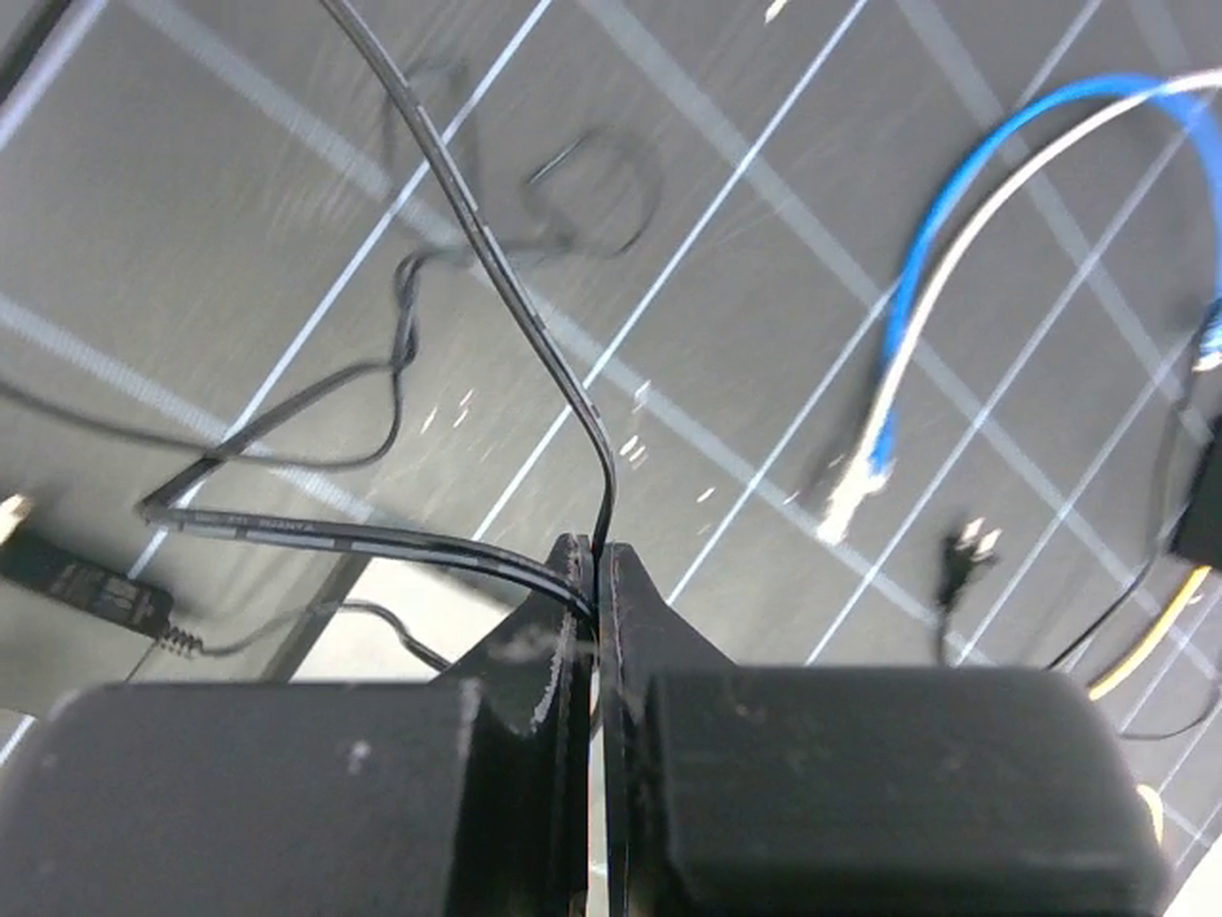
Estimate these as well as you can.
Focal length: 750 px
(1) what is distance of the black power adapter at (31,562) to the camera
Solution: roughly 26.2 cm
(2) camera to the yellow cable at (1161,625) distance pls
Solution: roughly 54.7 cm
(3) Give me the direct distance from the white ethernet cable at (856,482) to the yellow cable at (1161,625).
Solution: roughly 33.6 cm
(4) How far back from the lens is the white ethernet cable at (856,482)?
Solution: roughly 39.2 cm
